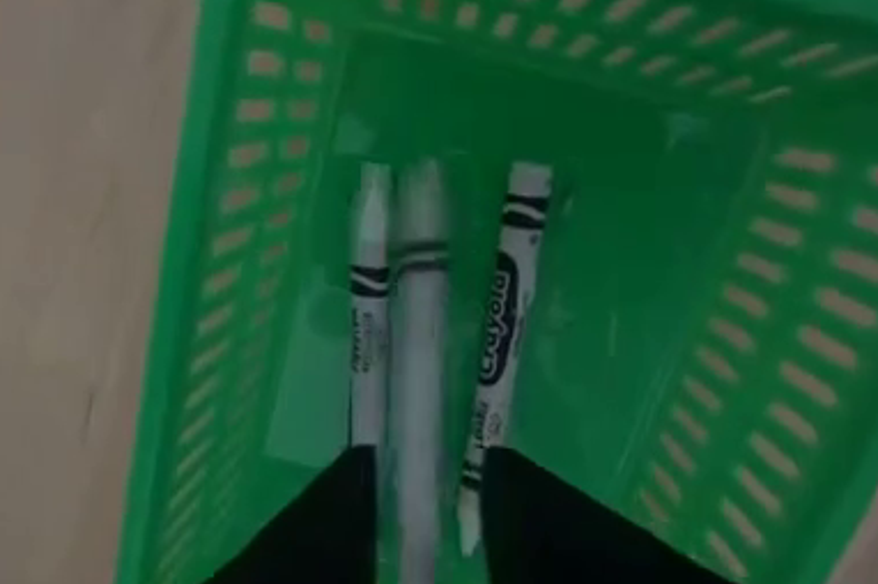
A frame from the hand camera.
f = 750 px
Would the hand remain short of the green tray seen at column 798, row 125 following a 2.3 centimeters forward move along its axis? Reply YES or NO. YES.
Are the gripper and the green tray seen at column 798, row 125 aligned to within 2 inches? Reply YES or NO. NO.
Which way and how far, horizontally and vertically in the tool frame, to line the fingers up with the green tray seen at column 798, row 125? 7.1 centimeters to the right / 4.8 centimeters up.
